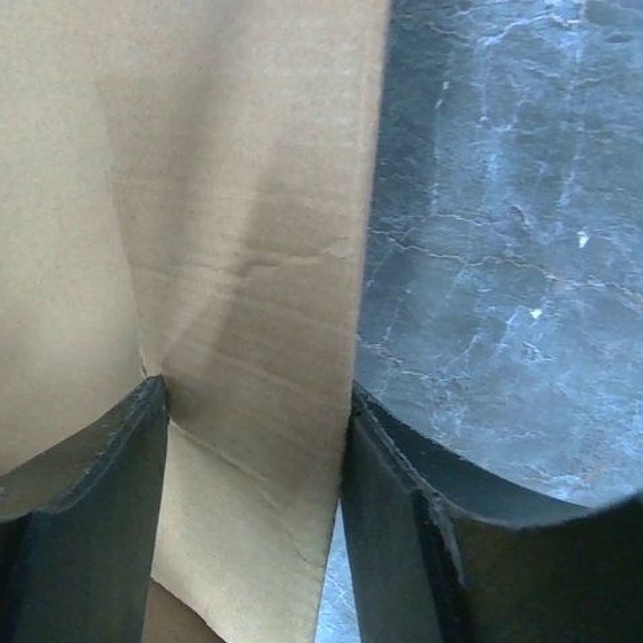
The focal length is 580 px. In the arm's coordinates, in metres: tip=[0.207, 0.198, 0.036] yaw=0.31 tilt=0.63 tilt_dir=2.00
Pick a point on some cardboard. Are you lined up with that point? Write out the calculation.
Cardboard: pixel (31, 193)
Spot straight below the gripper: (249, 388)
Error right in the image ≈ -0.068 m
Error up in the image ≈ 0.048 m
Image right, in the arm's axes = (cos(yaw), sin(yaw)) = (cos(0.31), sin(0.31)) = (0.952, 0.305)
Image up, in the arm's axes = (-sin(yaw), cos(yaw)) = (-0.305, 0.952)
Move = error right · image right + error up · image up = -0.068 · (0.952, 0.305) + 0.048 · (-0.305, 0.952) = (-0.079, 0.025) m
New position = tip + move = (0.207, 0.198) + (-0.079, 0.025) = (0.128, 0.223) m
Length of the move = √((-0.079)² + 0.025²) = 0.083 m
Lined up (within 0.02 m)? 0.083 ≥ 0.02, so no
